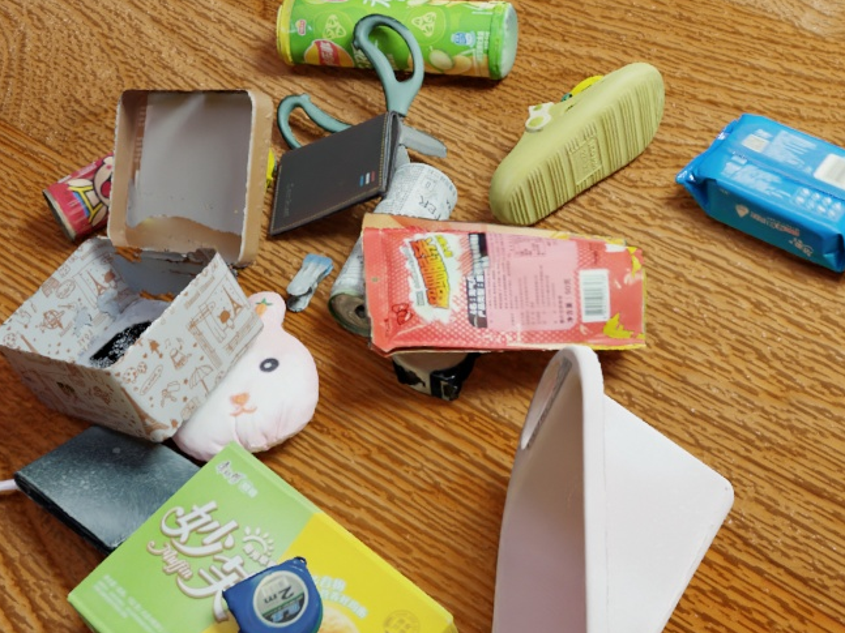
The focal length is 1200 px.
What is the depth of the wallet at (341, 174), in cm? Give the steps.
Edge pixels: (269, 234), (399, 117)
Physical size across the line of sight ≈ 15.0 cm
Size in pixels = √((399 - 269)² + (234 - 117)²) = 175 px
Distance = focal length · physical size / size in pixels = 1200 · 15.0 / 175 = 102.9 cm
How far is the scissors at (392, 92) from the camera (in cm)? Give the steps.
Edge pixels: (287, 142), (442, 142)
Physical size across the line of sight ≈ 13.9 cm
Size in pixels = 442 - 287 = 155 px
Distance = focal length · physical size / size in pixels = 1200 · 13.9 / 155 = 107.6 cm
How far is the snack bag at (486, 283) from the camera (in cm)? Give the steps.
Edge pixels: (365, 285), (644, 277)
Physical size across the line of sight ≈ 21.0 cm
Size in pixels = √((644 - 365)² + (285 - 277)²) = 279 px
Distance = focal length · physical size / size in pixels = 1200 · 21.0 / 279 = 90.3 cm
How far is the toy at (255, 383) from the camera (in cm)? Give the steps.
Edge pixels: (278, 294), (190, 457)
Physical size across the line of sight ≈ 14.4 cm
Size in pixels = √((278 - 190)² + (457 - 294)²) = 185 px
Distance = focal length · physical size / size in pixels = 1200 · 14.4 / 185 = 93.4 cm
